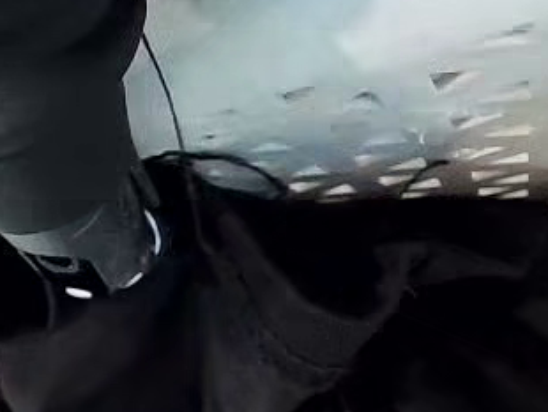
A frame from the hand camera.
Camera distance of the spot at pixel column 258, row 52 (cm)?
7.8
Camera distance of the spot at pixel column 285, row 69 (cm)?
8.0
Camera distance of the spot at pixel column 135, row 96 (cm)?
8.2
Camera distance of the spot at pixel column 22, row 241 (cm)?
7.7
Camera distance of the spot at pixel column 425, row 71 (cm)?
8.4
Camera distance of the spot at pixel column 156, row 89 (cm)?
8.3
